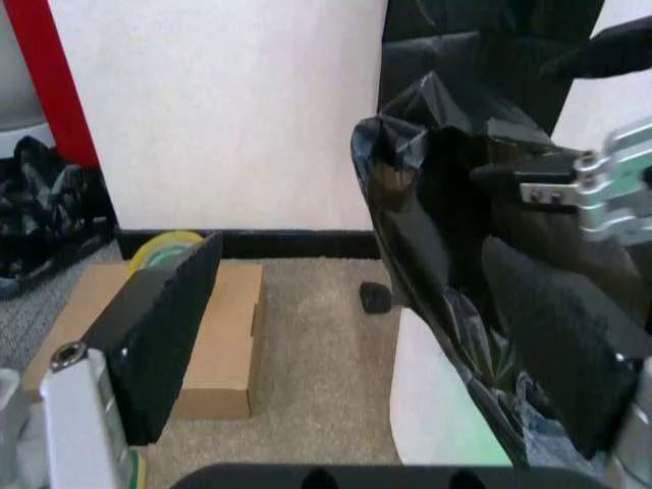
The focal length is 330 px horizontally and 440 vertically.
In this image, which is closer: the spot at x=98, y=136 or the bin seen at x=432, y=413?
bin seen at x=432, y=413
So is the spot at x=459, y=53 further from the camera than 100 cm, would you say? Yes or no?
No
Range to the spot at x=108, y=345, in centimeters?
7.2
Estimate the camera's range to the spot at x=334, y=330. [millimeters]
559
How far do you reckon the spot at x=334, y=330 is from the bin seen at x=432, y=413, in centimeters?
24.1
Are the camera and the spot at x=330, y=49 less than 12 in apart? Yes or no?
No
